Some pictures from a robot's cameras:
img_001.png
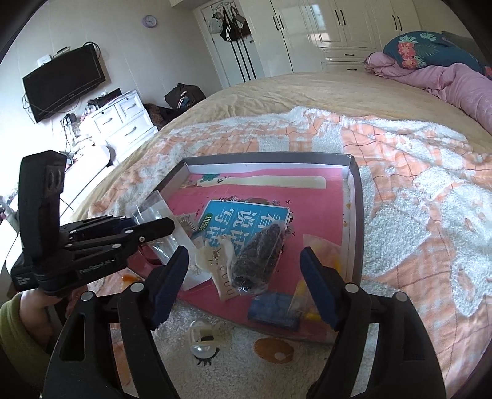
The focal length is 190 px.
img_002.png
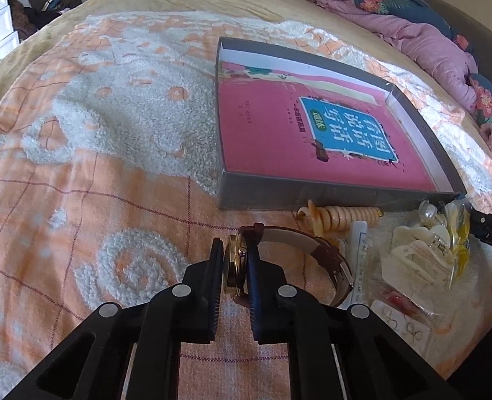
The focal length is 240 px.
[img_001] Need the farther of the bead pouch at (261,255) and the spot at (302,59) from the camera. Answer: the spot at (302,59)
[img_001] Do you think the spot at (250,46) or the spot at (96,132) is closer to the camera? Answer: the spot at (96,132)
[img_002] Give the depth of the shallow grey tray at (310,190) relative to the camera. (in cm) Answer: 15.1 cm
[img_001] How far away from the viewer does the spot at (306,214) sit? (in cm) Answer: 21.9 cm
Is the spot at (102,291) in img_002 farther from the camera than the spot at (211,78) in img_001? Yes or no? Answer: no
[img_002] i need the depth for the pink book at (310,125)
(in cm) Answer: 23.0 cm
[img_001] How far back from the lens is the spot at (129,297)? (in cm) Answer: 6.3 cm
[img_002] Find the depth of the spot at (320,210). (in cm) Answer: 16.0 cm
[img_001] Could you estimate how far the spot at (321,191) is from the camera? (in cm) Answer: 23.8 cm
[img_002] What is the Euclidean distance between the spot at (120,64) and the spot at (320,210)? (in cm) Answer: 29.7 cm
